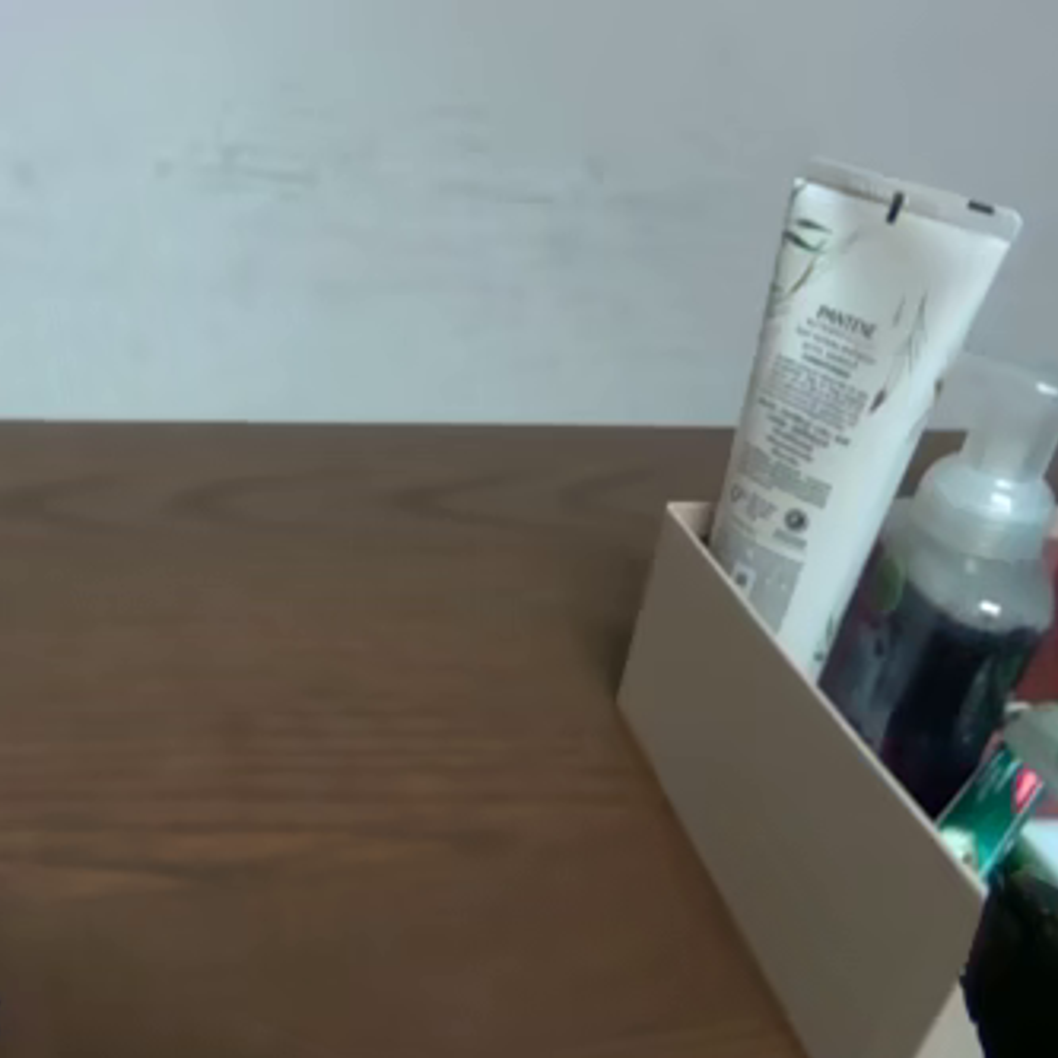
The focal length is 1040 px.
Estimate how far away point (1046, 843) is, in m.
0.332
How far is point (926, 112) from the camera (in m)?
0.611
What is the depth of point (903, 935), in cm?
24.3
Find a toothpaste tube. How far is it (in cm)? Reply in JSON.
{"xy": [891, 243], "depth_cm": 29.4}
